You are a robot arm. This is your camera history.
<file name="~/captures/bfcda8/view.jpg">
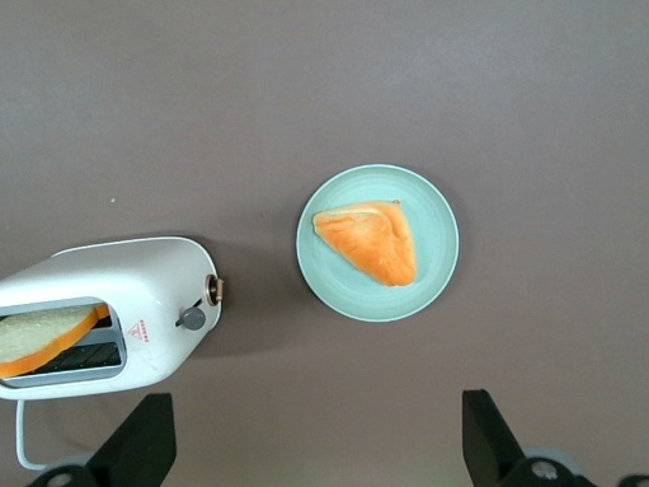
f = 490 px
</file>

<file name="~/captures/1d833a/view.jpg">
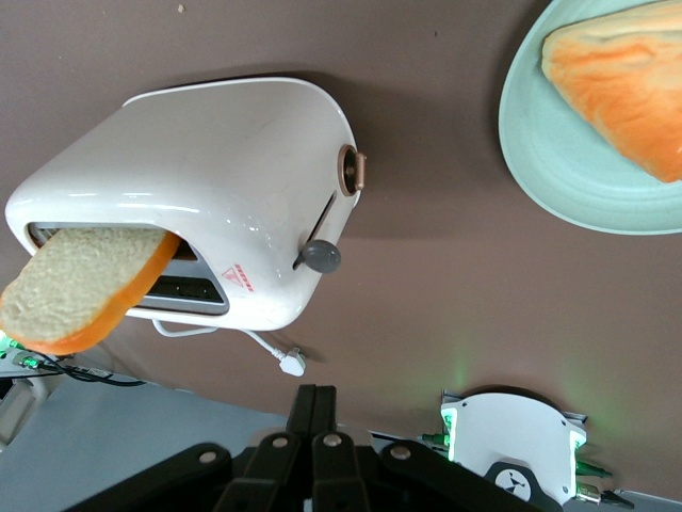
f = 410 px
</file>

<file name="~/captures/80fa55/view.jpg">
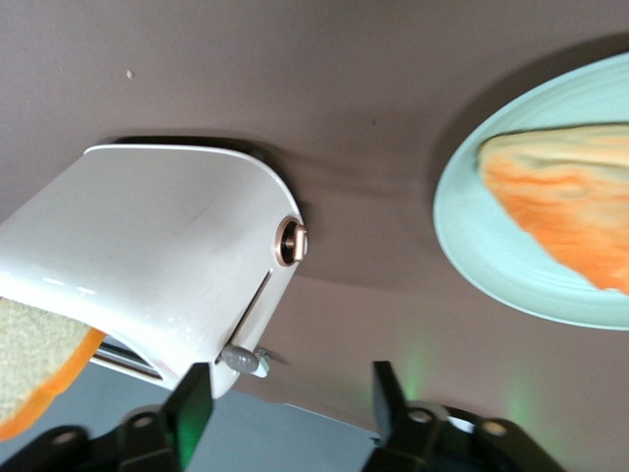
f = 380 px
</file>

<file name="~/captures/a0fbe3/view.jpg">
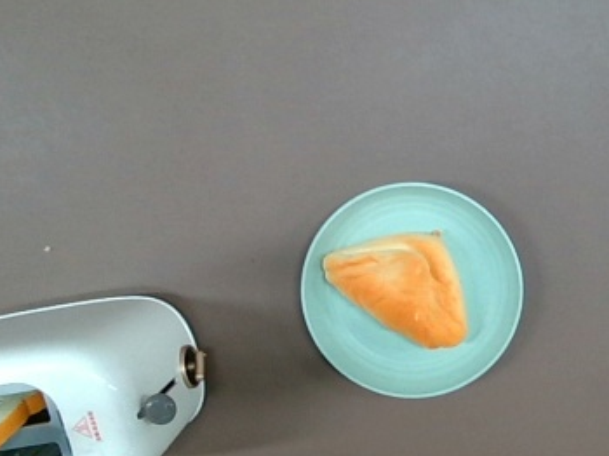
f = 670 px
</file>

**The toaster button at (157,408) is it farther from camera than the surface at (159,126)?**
no

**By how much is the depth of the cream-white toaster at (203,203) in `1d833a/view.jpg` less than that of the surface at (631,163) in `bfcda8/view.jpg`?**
35.3 cm

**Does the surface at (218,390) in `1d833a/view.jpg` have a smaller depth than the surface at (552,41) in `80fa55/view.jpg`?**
no

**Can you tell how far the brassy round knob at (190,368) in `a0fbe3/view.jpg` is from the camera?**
61.4 cm

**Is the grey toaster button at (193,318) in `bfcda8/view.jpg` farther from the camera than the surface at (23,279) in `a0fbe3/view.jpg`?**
no

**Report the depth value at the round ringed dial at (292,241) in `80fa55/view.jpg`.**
29.6 cm

